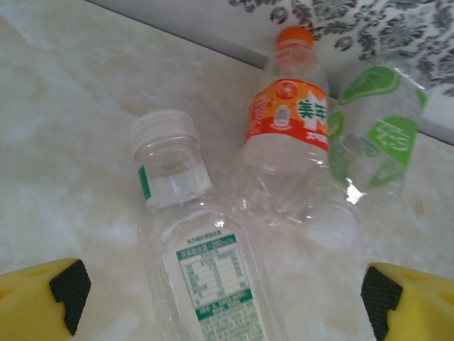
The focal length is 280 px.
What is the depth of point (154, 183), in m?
0.146
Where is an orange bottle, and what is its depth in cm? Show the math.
Position in the image: (287, 117)
Opposite edges: (249, 112), (326, 133)
Span in pixels = sqrt((326 - 249)^2 + (133 - 112)^2) = 80 px
True span: about 5.2 cm
Depth = focal length * true span / span in pixels = 280 * 5.2 / 80 = 18.2 cm
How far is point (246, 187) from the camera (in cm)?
16.7
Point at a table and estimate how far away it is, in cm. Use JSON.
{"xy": [63, 106], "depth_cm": 18.9}
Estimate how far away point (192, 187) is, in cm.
15.0
